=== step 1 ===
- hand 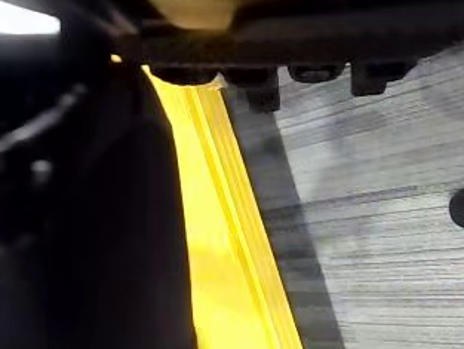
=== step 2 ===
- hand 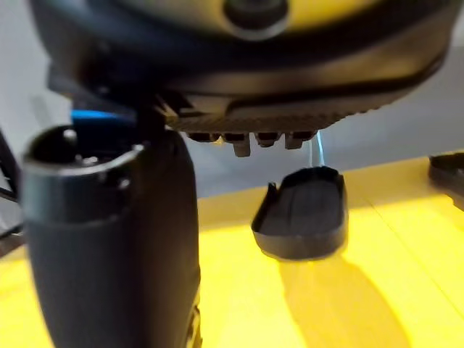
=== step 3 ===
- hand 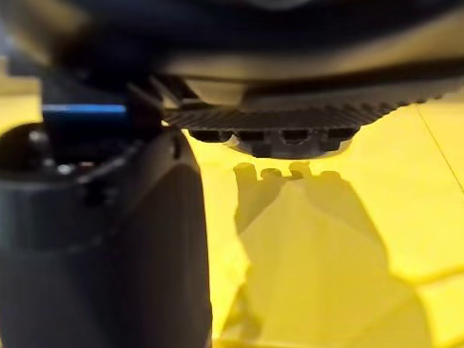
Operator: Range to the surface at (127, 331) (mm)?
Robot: 53 millimeters
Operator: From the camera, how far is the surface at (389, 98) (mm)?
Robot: 59 millimeters
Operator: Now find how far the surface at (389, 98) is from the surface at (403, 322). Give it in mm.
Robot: 128 millimeters
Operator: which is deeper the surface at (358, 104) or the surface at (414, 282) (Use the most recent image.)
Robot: The surface at (414, 282)
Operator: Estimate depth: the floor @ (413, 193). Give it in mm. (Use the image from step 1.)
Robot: 698 millimeters
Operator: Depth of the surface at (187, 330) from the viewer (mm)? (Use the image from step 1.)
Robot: 92 millimeters
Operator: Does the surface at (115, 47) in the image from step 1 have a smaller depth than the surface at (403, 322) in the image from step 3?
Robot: Yes
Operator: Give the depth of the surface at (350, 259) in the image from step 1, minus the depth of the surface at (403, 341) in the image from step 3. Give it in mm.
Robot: 693 millimeters
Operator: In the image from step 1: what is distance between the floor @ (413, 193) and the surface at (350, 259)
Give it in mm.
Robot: 188 millimeters
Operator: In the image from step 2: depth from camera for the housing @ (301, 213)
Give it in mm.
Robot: 391 millimeters
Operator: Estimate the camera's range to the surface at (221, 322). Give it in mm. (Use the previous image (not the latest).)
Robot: 244 millimeters
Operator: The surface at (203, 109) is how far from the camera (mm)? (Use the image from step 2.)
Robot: 60 millimeters
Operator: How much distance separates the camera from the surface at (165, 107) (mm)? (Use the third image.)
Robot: 65 millimeters
